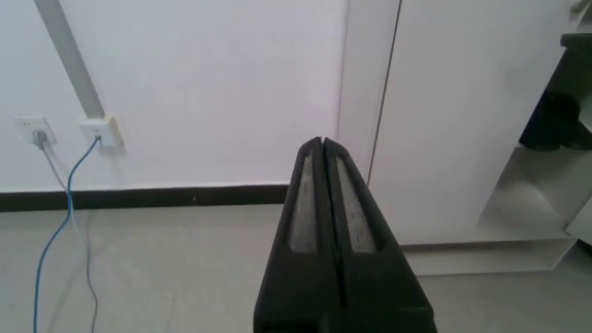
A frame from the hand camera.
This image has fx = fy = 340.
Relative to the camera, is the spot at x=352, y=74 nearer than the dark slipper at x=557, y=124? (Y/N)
Y
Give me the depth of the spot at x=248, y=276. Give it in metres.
0.690 metres, roughly.
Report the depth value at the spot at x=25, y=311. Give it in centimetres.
Its depth is about 63.3 centimetres.
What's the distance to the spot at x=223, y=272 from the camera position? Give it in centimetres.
69.6 centimetres from the camera.
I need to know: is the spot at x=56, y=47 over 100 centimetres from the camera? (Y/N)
N
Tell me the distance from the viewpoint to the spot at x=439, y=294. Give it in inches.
Looks like 26.6 inches.
